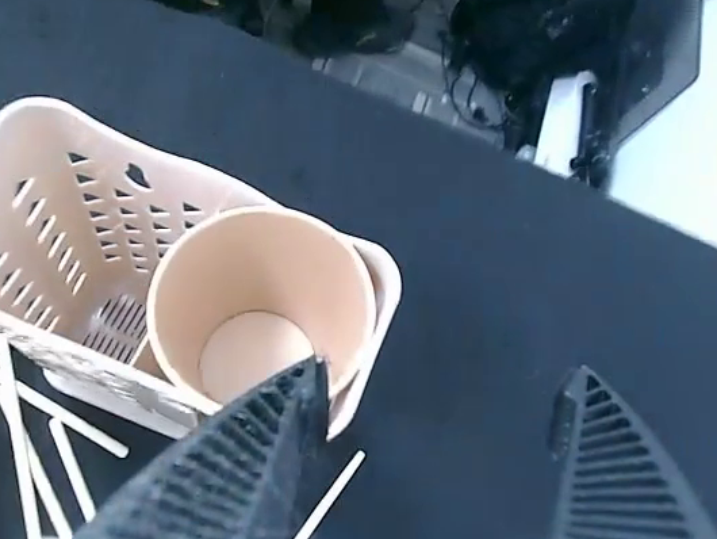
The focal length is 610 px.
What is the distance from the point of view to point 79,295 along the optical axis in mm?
321

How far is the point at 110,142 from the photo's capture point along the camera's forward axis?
0.774 ft

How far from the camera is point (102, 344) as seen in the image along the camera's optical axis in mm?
335

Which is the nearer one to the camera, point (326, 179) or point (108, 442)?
point (108, 442)

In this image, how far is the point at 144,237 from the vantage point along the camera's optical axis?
0.973 feet

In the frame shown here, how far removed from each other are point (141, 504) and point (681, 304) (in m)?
0.41

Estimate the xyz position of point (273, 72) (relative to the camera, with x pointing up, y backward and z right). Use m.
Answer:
(0.130, -0.409, -0.056)

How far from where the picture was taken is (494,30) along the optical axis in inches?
36.69

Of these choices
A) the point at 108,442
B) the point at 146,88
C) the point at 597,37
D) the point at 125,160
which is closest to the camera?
the point at 125,160

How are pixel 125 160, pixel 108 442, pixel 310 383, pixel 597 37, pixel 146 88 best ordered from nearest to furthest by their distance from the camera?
pixel 310 383 < pixel 125 160 < pixel 108 442 < pixel 146 88 < pixel 597 37

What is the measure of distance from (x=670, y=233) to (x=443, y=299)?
0.18 m

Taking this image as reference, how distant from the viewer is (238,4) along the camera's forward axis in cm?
87.6

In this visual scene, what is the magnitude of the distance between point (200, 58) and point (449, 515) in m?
0.32

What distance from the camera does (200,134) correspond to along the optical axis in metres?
0.38

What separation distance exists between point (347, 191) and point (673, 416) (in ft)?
0.83

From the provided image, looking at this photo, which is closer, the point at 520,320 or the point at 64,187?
the point at 64,187

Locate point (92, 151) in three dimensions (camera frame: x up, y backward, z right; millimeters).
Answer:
(46, -244, -104)

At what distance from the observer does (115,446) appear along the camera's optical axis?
1.037 ft

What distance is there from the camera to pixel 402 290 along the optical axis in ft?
1.24

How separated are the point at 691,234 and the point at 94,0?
1.426 feet

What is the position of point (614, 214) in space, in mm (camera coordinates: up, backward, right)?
(38, -430, 180)

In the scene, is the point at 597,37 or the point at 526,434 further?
the point at 597,37

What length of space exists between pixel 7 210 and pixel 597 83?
87.5cm
